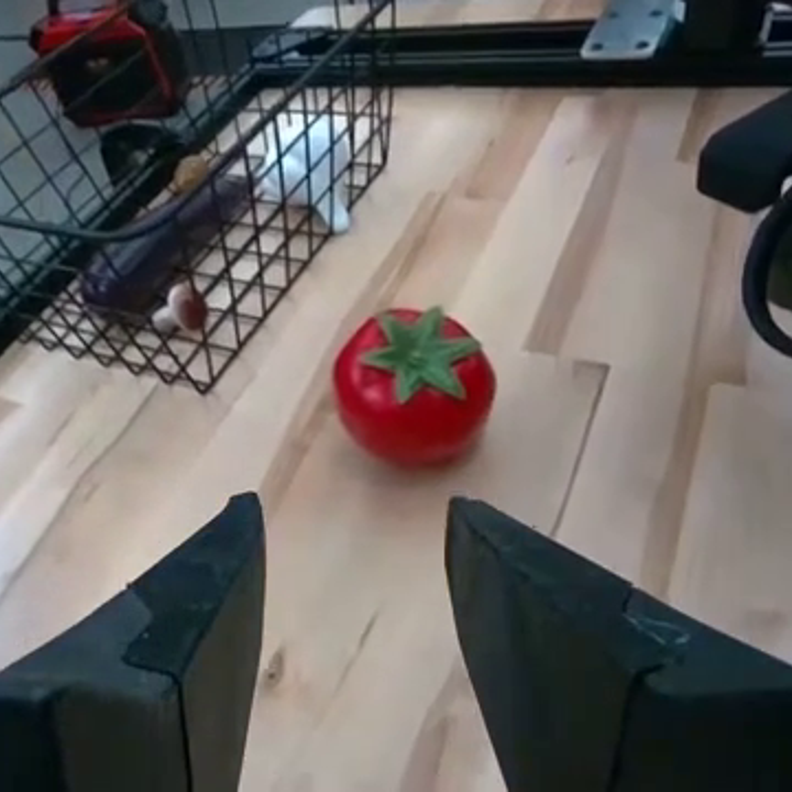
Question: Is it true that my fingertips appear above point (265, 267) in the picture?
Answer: no

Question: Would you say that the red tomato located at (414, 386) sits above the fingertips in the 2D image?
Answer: yes

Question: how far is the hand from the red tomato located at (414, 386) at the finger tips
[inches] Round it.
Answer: about 7 in

